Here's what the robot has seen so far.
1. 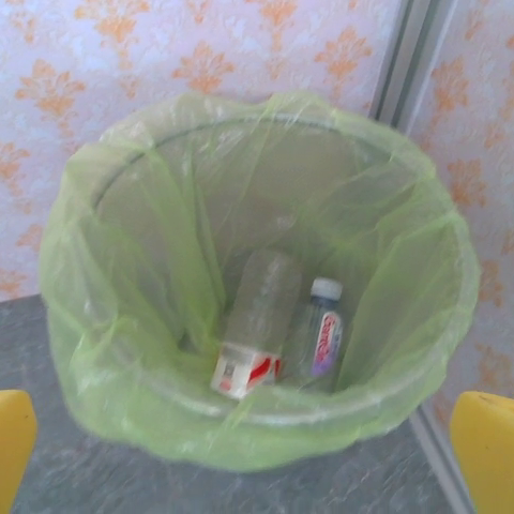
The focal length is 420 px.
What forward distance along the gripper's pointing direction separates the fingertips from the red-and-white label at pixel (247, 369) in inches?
10.1
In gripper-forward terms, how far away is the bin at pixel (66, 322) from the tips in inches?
4.7
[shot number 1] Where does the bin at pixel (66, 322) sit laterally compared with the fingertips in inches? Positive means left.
3.8
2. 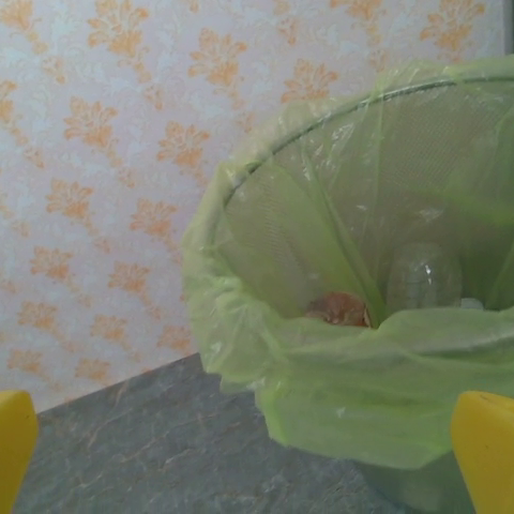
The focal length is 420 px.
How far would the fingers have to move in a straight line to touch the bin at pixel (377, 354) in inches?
3.6
